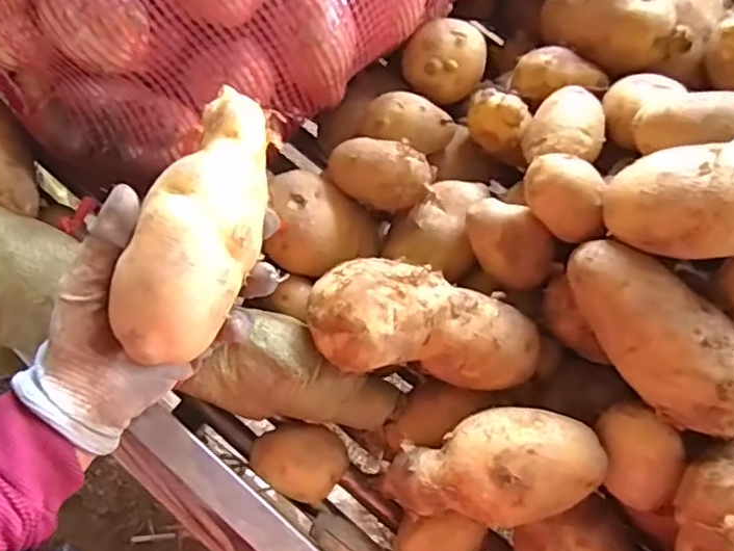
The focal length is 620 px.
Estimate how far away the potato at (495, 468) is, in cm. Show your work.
Endpoints: (394, 500), (597, 437)
Real size ≈ 13.1 cm
Size in pixels = √((597 - 394)² + (500 - 437)²) = 213 px
Depth = focal length × real size / size in pixels = 620 × 13.1 / 213 = 38.1 cm
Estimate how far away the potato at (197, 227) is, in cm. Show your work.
Endpoints: (264, 112), (129, 359)
Real size ≈ 15.1 cm
Size in pixels = √((264 - 129)² + (359 - 112)²) = 281 px
Depth = focal length × real size / size in pixels = 620 × 15.1 / 281 = 33.3 cm
